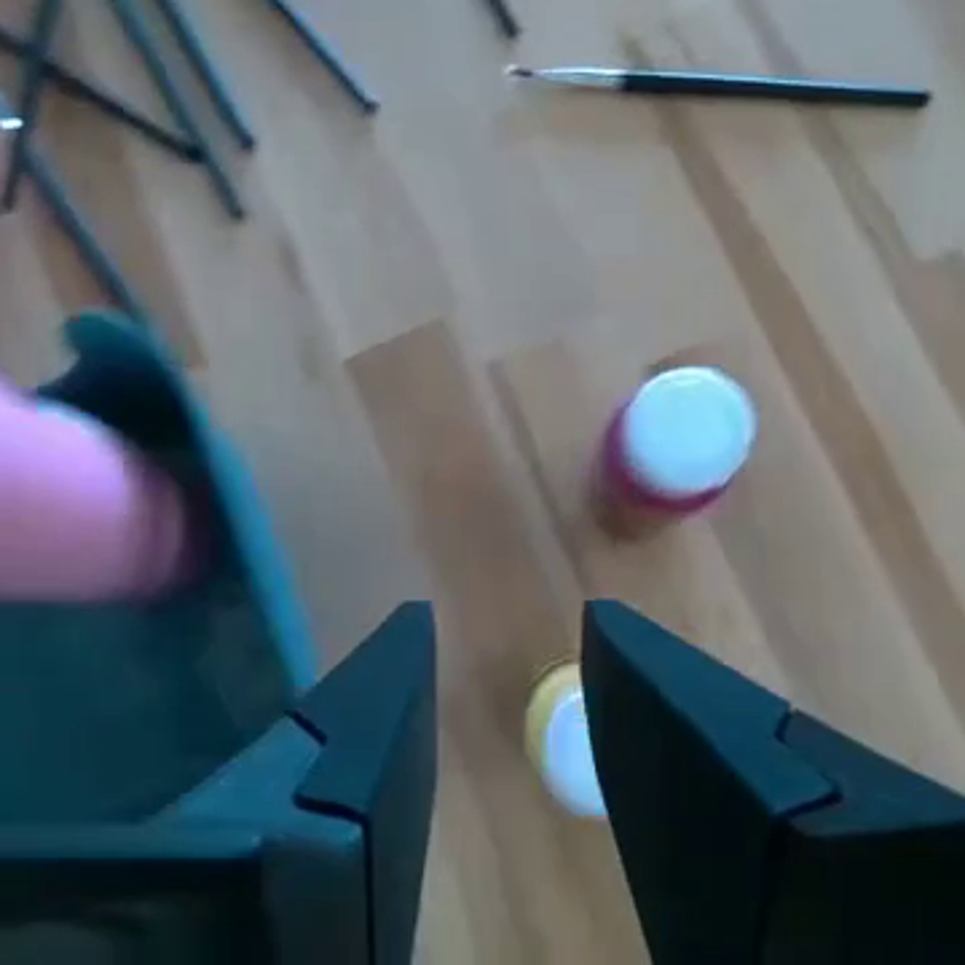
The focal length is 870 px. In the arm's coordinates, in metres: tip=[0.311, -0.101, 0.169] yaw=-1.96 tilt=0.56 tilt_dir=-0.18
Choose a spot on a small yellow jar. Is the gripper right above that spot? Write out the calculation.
Small yellow jar: at (564, 738)
Going straight down, the gripper lands at: (543, 643)
Offset right in the picture ≈ 0.006 m
Offset up in the picture ≈ -0.021 m
Picture right, in the arm's axes = (cos(yaw), sin(yaw)) = (cos(-1.96), sin(-1.96)) = (-0.379, -0.925)
Picture up, in the arm's axes = (-sin(yaw), cos(yaw)) = (0.925, -0.379)
Move = offset right * picture right + offset up * picture up = 0.006 * (-0.379, -0.925) + (-0.021) * (0.925, -0.379) = (-0.022, 0.002) m
New position = tip + move = (0.311, -0.101) + (-0.022, 0.002) = (0.289, -0.099) m
Length of the move = sqrt((-0.022)^2 + 0.002^2) = 0.022 m
Lined up (within 0.02 m)? 0.022 >= 0.02, so no
